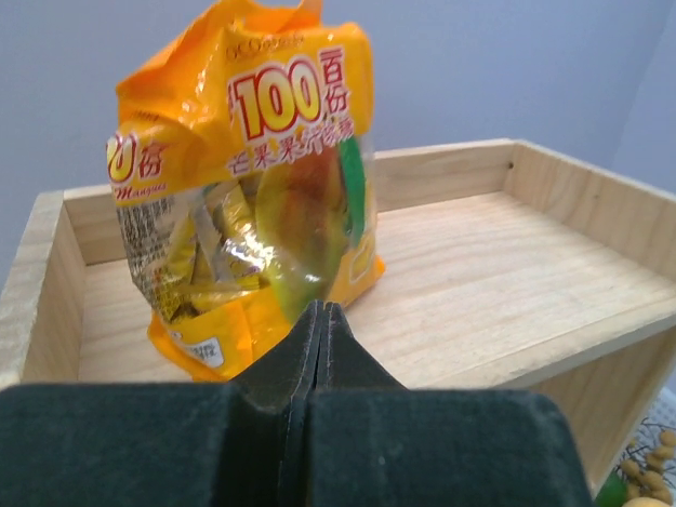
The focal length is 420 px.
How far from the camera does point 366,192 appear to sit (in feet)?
0.72

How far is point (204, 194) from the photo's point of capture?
171mm

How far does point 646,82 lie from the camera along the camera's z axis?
22.95 inches

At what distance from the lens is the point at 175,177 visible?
0.530ft

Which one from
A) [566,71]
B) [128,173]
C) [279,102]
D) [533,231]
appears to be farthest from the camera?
[566,71]

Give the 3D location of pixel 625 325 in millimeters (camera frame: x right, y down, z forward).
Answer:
(174, 44, 250)

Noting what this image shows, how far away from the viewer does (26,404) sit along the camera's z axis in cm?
3.3

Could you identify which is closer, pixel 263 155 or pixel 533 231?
pixel 263 155

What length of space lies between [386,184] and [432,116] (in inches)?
5.94

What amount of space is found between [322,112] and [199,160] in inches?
2.29

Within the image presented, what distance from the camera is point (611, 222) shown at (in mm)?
327

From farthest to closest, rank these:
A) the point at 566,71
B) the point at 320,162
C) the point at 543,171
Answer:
the point at 566,71, the point at 543,171, the point at 320,162

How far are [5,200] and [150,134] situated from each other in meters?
0.25

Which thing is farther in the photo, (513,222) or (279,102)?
(513,222)

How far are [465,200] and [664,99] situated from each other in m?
0.40

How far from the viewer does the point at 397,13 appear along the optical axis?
0.39 meters

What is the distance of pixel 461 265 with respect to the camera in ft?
0.99

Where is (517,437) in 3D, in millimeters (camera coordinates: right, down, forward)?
(13, 14, 31)

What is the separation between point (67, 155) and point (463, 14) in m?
0.38

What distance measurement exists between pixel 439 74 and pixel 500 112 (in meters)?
0.11

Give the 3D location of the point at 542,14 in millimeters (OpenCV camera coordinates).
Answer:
(226, -265, 465)

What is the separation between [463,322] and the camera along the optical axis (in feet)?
0.81
